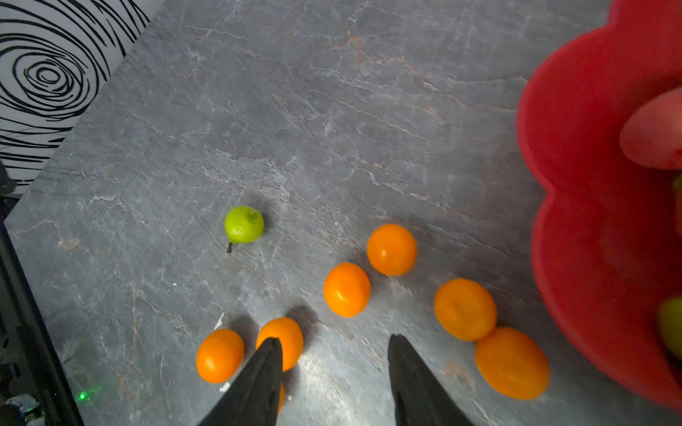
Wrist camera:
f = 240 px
> tcp to the red fruit bowl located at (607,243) along the approach axis, how far
(Unit: centimeters) No need to be exact.
6 cm.
> Relative to my gripper, is the red fruit bowl on the left or the right?
Right.
> wrist view, how much up or down to line the jaws with the red fruit bowl in centimeters? No need to be exact.
1 cm up.
